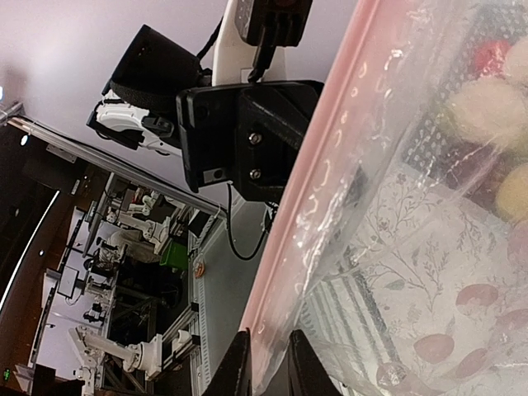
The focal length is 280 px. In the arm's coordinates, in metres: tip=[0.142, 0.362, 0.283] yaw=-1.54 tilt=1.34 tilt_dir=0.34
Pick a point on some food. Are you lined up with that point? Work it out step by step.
Food: at (488, 107)
Where the gripper would land if lowered vertically: (468, 346)
Gap right in the image ≈ 0.142 m
Gap up in the image ≈ 0.178 m
Image right, in the arm's axes = (cos(yaw), sin(yaw)) = (cos(-1.54), sin(-1.54)) = (0.031, -1.000)
Image up, in the arm's axes = (-sin(yaw), cos(yaw)) = (1.000, 0.031)
Move = gap right × image right + gap up × image up = 0.142 × (0.031, -1.000) + 0.178 × (1.000, 0.031) = (0.182, -0.136) m
New position = tip + move = (0.142, 0.362) + (0.182, -0.136) = (0.324, 0.226) m
Length of the move = √(0.182² + (-0.136)²) = 0.227 m
Lined up (within 0.02 m)? 0.227 ≥ 0.02, so no
